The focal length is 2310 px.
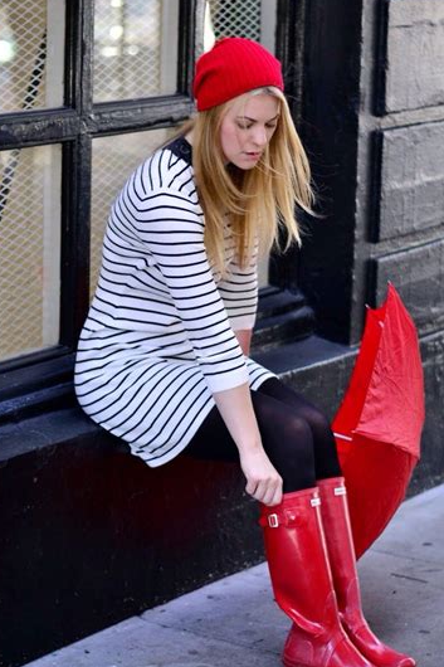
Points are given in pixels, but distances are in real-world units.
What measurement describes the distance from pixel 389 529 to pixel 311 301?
78 cm

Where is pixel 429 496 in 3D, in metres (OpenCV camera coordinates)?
(0.71, 0.56, 7.92)

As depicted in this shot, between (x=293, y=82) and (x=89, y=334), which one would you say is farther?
(x=293, y=82)

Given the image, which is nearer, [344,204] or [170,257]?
[170,257]

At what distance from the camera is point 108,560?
6.09 meters

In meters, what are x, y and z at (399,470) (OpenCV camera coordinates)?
(0.47, 0.36, 6.04)

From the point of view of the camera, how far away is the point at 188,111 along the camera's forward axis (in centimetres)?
653

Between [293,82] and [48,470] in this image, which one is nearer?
[48,470]

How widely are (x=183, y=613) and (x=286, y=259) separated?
4.66 ft

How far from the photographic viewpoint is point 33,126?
5.82 m

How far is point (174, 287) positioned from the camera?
18.1 ft

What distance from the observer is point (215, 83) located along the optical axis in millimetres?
5500

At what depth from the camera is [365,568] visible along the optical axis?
692cm

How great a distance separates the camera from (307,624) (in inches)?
223

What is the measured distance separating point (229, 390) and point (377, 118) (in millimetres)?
1876

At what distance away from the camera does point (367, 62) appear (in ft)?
23.1

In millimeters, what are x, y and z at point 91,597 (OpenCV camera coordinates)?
(-343, 692, 6051)

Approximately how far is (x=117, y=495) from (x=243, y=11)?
165 cm

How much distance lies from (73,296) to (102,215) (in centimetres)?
30

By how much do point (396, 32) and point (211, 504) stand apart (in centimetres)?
160

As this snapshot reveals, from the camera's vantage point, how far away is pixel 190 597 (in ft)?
21.4
